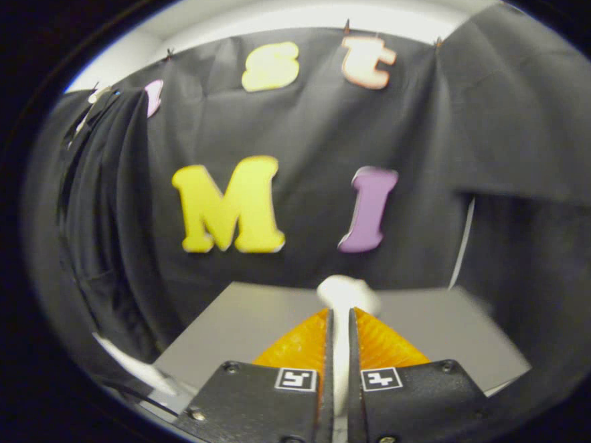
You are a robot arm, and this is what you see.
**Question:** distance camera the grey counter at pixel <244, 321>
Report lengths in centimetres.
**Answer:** 33.1 centimetres

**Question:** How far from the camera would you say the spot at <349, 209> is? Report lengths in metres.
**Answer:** 0.649 metres

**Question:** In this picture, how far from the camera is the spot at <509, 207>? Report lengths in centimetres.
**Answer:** 32.0 centimetres

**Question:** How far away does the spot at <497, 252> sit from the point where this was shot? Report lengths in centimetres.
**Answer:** 36.7 centimetres

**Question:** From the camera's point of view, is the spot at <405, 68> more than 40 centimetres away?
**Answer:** yep

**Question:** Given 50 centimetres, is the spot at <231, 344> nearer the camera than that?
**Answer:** yep

